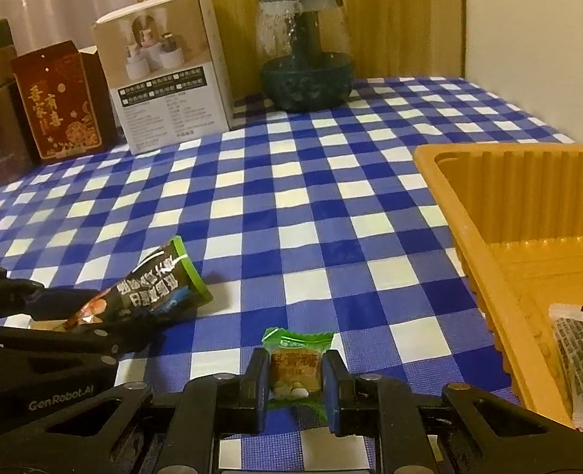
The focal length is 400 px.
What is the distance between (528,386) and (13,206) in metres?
0.526

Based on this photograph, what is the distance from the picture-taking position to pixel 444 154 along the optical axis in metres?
0.233

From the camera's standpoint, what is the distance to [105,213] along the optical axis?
36.2 centimetres

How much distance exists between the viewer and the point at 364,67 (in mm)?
595

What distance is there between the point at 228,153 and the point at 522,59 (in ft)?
1.355

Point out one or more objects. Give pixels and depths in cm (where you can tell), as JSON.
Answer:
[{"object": "small green-wrapped candy", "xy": [296, 364], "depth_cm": 13.2}, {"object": "orange plastic tray", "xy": [539, 192], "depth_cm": 23.7}, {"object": "glass jar", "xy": [304, 52]}, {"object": "red box", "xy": [59, 105], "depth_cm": 45.8}, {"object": "white box", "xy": [167, 84], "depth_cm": 43.8}]

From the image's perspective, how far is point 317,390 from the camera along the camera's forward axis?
0.420 ft

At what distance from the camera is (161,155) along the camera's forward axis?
0.455 meters

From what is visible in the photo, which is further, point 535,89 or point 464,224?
point 535,89

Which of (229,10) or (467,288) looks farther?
(229,10)

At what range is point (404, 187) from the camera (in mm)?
330

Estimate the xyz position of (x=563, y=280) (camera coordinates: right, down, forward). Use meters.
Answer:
(0.175, 0.025, 0.216)

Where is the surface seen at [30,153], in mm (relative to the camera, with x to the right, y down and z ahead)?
(-380, -128, 492)

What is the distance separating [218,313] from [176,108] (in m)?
0.314

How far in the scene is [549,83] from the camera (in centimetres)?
40.6

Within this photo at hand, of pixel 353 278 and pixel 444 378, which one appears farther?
pixel 353 278

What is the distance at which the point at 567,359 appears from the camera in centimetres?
15.2

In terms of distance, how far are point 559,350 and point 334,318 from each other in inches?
5.02
